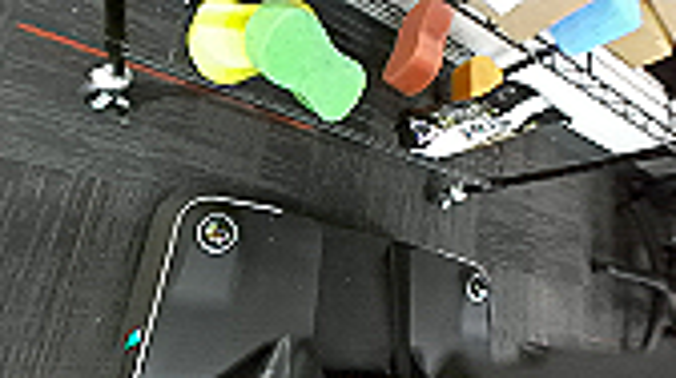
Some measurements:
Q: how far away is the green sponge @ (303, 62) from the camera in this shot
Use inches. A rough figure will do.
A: 22 in
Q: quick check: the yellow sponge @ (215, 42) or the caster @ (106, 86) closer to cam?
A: the yellow sponge
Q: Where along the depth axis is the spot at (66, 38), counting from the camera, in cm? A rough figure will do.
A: 69 cm
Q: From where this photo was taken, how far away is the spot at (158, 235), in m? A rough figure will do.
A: 0.55 m
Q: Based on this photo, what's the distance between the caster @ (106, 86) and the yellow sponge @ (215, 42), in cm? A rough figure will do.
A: 25 cm
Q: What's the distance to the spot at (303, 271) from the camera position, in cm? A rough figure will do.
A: 57 cm
